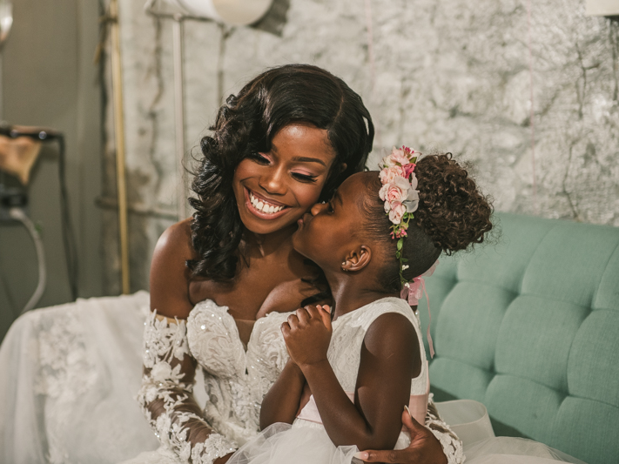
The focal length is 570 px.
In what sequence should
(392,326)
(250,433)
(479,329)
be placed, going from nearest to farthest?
(392,326) < (250,433) < (479,329)

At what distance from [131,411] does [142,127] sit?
256 cm

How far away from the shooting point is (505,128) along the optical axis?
6.51ft

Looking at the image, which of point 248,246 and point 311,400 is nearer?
point 311,400

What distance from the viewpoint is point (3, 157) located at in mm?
3618

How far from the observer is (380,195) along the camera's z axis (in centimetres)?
120

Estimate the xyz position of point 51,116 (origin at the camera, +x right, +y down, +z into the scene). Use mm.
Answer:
(-1872, -841, 4153)

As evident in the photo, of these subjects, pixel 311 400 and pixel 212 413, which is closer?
pixel 311 400

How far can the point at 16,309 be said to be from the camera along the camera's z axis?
408 cm

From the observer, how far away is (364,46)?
252 cm

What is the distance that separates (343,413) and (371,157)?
61.4 inches

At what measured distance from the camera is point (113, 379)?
2.13 metres

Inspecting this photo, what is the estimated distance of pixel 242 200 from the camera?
53.5 inches

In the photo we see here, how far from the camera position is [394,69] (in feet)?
7.83

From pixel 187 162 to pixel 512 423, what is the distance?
2.39 metres

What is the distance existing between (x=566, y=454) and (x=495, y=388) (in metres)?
0.31

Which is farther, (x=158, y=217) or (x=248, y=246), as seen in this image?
(x=158, y=217)

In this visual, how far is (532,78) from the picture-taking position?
189cm

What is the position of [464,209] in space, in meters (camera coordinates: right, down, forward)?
(0.31, -0.05, 1.15)

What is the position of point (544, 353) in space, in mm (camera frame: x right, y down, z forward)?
(643, 333, 1560)

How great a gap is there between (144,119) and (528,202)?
2.96 meters

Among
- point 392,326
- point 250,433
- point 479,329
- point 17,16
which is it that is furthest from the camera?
point 17,16

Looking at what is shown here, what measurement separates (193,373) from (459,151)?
1.29 meters
